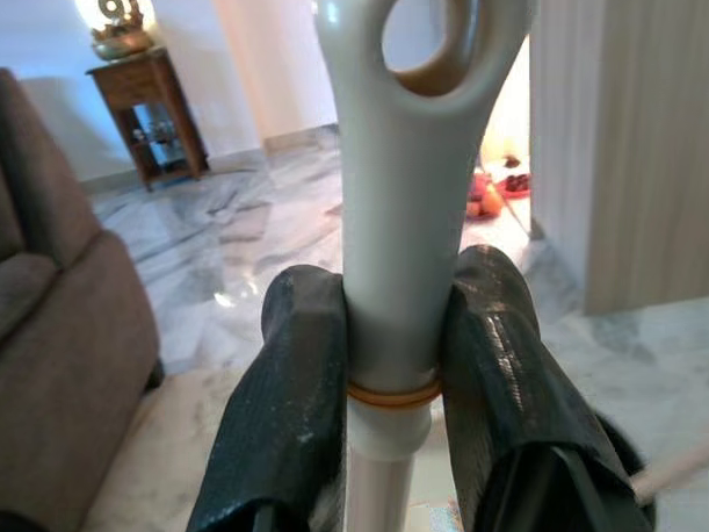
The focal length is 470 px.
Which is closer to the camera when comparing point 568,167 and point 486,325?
point 486,325

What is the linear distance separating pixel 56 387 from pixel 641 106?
117.9 centimetres

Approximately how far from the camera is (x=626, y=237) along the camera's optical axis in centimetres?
100.5

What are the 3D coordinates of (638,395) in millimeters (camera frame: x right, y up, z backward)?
(555, -253, -913)

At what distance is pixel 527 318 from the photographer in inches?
3.16

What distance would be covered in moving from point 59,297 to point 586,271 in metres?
1.100

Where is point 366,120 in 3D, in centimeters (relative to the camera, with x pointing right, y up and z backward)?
(0.2, 2.0, -6.4)

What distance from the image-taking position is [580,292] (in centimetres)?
114.3

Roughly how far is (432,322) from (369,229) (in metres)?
0.022

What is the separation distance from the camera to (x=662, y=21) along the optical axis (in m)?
0.791

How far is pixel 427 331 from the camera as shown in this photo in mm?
85

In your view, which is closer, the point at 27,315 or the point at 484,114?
the point at 484,114

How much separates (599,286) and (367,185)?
115.5cm

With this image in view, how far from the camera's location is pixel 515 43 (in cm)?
6.4

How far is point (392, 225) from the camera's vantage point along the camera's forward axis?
0.072 m

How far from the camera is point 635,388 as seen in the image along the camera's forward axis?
92.7 centimetres

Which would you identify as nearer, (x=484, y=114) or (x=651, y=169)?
(x=484, y=114)

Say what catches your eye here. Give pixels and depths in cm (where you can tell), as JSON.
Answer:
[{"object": "small dark wooden side table", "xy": [147, 116]}, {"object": "brown fabric sofa", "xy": [53, 372], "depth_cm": 85.2}]
